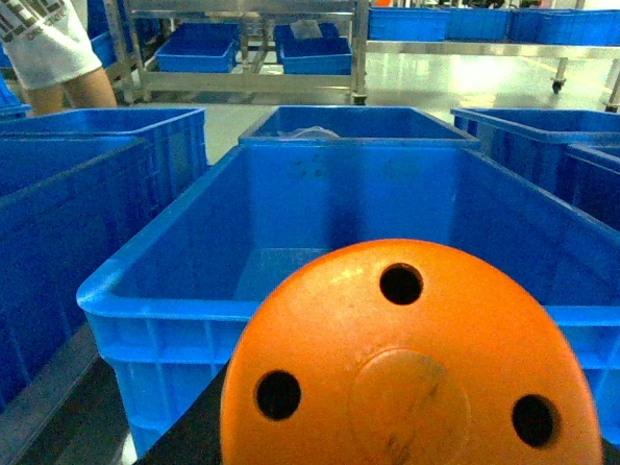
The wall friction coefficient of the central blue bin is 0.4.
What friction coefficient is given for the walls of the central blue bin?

0.4

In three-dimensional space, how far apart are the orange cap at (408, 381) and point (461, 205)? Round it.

55 cm

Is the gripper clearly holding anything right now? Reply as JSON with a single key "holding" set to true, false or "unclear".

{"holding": "unclear"}

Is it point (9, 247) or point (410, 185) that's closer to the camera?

point (9, 247)

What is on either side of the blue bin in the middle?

More blue bins

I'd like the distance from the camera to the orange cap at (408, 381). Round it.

6 cm

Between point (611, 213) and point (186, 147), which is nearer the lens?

point (611, 213)

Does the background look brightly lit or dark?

Brightly lit

